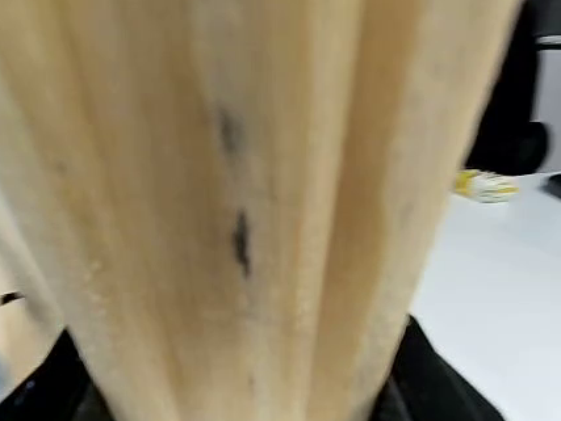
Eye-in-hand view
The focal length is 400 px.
How far does the camera sit from the spot at (258,70)?
42 millimeters
How far does the camera sit from the spot at (369,367)?
59 millimeters
How far does the camera sit from the spot at (208,382)?
56 millimeters
How far does the camera sit from the spot at (250,420)?
59 millimeters
How far does the camera sit from the spot at (331,71)?
44 millimeters
How far does the camera sit from the spot at (312,152)?
46 millimeters
